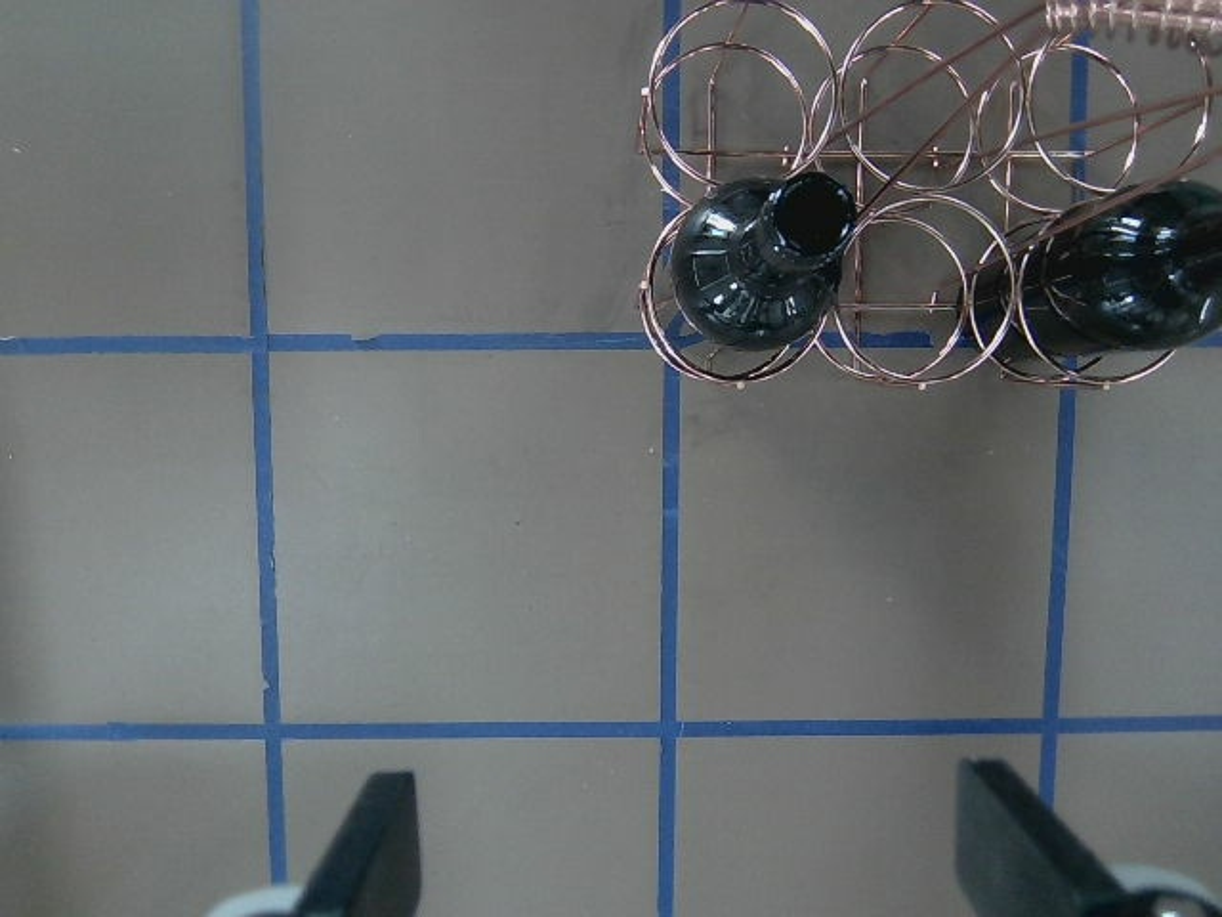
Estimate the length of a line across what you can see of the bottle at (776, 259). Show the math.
Actual span: about 6.8 cm
Opposite edges: (678, 234), (839, 276)
Span in the image = sqrt((839 - 678)^2 + (276 - 234)^2) = 166 px
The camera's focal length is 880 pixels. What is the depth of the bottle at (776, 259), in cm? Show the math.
Depth = focal length * actual span / span in the image = 880 * 6.8 / 166 = 36.0 cm
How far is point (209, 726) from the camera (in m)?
0.547
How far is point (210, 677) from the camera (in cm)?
54.3
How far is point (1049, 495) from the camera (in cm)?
53.5
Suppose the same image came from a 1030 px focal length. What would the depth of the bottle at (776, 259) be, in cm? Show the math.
Depth = focal length * actual span / span in the image = 1030 * 6.8 / 166 = 42.2 cm
